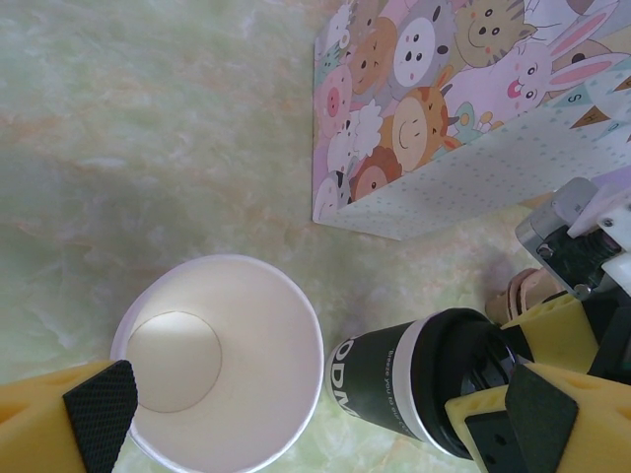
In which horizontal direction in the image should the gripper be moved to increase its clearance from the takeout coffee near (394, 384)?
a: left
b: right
a
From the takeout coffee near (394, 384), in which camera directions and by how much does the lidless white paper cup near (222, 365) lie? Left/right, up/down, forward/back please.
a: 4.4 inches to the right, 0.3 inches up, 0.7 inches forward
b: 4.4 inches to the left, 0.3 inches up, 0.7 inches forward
b
